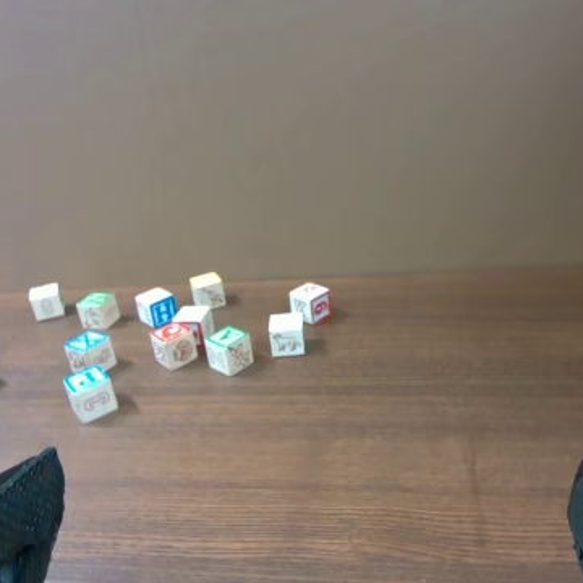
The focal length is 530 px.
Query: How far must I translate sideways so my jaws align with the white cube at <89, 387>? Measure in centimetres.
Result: Left: 18.0 cm
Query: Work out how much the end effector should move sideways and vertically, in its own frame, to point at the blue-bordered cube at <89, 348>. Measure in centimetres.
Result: Left: 20.4 cm and down: 16.9 cm
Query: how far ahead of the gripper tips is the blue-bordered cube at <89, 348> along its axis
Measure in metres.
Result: Approximately 0.328 m
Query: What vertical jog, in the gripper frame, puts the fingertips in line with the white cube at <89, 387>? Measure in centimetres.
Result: Down: 16.9 cm
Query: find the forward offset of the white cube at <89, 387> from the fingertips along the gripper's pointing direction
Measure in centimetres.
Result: Approximately 26.8 cm
